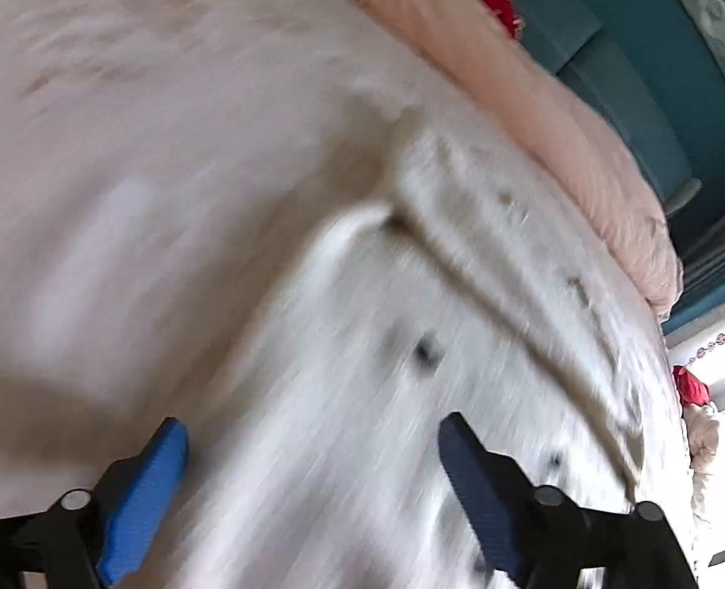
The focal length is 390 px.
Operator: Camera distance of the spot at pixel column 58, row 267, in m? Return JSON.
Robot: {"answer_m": 0.113}
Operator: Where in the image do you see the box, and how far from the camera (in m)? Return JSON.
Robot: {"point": null, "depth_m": null}
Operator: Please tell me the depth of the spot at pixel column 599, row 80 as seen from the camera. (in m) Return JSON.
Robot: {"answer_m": 1.354}
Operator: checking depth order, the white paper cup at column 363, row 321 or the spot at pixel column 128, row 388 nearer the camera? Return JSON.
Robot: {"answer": null}
